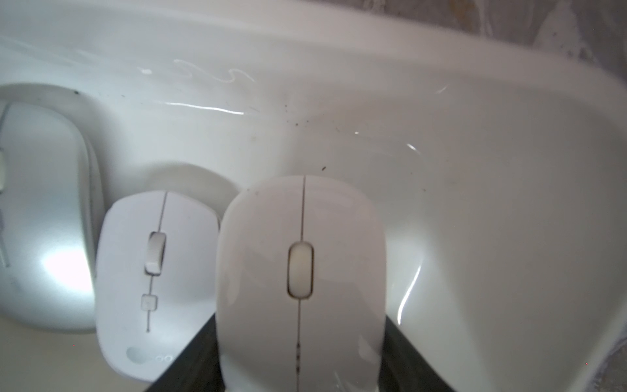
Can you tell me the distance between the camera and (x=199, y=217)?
0.313 ft

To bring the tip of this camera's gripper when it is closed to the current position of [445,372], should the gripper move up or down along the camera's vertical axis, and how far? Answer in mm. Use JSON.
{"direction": "down", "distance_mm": 71}

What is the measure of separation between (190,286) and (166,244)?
20mm

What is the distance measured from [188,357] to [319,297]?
0.139 ft

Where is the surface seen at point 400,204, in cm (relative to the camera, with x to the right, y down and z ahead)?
(5.4, 0.6, 11.8)

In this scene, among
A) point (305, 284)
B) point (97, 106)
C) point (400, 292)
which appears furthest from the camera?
point (400, 292)

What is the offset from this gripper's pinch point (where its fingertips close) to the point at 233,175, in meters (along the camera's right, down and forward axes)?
(-0.032, -0.058, 0.009)

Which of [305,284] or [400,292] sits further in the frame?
[400,292]

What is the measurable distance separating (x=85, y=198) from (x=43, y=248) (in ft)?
0.10

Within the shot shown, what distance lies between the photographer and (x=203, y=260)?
3.79 inches

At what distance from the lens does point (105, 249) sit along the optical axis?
0.09m

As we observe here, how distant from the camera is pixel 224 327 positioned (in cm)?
6.9

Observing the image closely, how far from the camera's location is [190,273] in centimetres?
9.6

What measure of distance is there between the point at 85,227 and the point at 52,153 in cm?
3.2

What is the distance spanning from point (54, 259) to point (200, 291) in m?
0.07

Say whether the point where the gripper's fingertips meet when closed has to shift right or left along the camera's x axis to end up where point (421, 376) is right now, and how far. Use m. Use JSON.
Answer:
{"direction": "right", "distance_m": 0.032}

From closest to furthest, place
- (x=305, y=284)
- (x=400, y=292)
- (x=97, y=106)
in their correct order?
(x=305, y=284), (x=97, y=106), (x=400, y=292)

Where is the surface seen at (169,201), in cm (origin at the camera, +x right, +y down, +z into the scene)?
(-5.6, 0.3, 9.4)

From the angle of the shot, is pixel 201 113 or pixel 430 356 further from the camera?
pixel 430 356

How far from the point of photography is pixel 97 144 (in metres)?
0.10

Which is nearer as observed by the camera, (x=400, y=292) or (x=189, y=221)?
(x=189, y=221)

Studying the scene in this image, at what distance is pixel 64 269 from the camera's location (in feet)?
0.34

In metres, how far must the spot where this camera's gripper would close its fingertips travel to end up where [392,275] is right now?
0.07

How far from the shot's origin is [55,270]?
10.4 cm

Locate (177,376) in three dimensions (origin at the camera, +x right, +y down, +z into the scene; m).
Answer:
(-0.034, 0.047, 0.060)

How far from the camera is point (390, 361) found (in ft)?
0.23

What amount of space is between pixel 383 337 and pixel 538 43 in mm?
139
